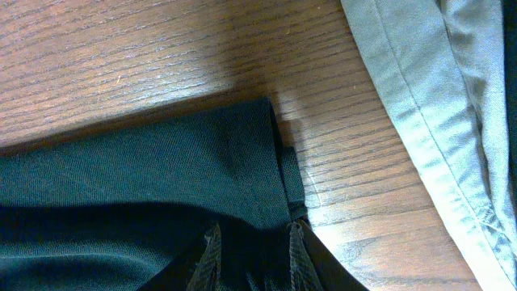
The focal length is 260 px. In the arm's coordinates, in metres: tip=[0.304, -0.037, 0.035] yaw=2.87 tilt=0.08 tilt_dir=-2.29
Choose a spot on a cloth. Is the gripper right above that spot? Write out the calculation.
Cloth: pixel (430, 40)
Where the gripper would land: (253, 192)
Gap right in the picture ≈ 0.074 m
Gap up in the picture ≈ 0.069 m
Picture right, in the arm's axes = (cos(yaw), sin(yaw)) = (cos(2.87), sin(2.87)) = (-0.963, 0.268)
Picture up, in the arm's axes = (-sin(yaw), cos(yaw)) = (-0.268, -0.963)
Move = gap right × picture right + gap up × picture up = 0.074 × (-0.963, 0.268) + 0.069 × (-0.268, -0.963) = (-0.090, -0.047) m
New position = tip + move = (0.304, -0.037) + (-0.090, -0.047) = (0.214, -0.084) m
Length of the move = √((-0.090)² + (-0.047)²) = 0.102 m
Lined up (within 0.02 m)? 0.102 ≥ 0.02, so no
